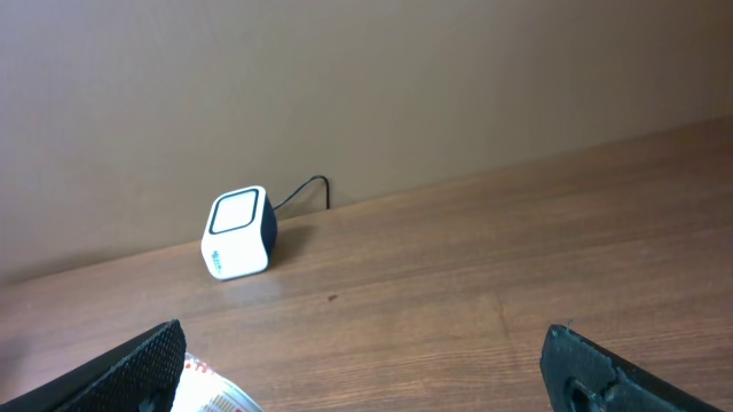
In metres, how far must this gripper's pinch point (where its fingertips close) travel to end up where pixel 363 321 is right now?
0.295

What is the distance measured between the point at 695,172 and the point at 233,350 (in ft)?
1.920

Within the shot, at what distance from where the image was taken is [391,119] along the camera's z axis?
0.588 m

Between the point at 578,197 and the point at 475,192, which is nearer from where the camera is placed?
the point at 578,197

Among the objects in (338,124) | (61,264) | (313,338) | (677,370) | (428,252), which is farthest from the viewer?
(61,264)

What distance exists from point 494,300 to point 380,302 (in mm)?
115

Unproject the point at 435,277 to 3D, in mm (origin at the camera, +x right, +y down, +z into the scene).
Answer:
(80, 80, 409)

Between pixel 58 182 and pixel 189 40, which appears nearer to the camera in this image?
pixel 189 40

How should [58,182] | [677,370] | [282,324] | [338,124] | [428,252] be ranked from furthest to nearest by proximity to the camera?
[58,182]
[338,124]
[428,252]
[282,324]
[677,370]

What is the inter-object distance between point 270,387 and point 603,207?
0.417 m

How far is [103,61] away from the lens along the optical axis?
56.6 cm

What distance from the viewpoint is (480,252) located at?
42.8cm

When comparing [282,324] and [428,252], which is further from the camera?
[428,252]

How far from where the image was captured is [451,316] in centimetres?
35.1

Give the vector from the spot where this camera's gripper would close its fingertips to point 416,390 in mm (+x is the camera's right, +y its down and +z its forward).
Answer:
(42, 112, 196)

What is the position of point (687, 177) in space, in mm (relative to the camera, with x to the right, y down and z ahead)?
(396, -33, 449)

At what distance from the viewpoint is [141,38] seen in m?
0.550

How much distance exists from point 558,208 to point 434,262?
17.5cm

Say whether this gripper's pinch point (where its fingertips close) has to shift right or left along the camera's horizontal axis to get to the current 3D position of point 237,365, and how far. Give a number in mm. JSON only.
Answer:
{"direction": "left", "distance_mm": 125}

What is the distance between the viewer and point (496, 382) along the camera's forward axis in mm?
278

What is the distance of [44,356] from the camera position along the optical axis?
477 millimetres

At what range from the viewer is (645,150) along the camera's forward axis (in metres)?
0.539

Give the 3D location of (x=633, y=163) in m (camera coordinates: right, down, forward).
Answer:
(0.378, -0.058, 0.514)

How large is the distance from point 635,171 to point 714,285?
235mm

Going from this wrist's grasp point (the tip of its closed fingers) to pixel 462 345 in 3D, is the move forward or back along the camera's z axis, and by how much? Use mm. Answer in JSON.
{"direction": "forward", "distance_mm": 223}

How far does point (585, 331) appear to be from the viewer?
0.296 metres

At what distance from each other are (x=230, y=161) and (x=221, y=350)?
336 mm
